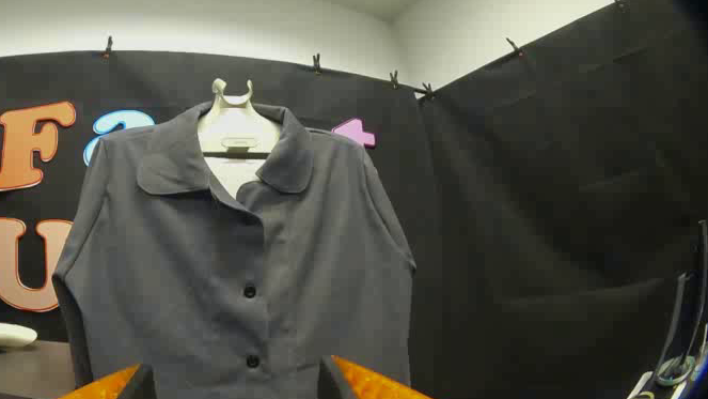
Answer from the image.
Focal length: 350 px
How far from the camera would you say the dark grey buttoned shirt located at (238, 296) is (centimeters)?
36.7 centimeters
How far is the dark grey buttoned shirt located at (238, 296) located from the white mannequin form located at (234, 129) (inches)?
10.5 inches
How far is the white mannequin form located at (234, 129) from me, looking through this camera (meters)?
0.469 meters
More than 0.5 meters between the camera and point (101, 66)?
Yes
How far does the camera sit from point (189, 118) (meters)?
0.432 meters
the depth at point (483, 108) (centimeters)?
139.0 centimeters
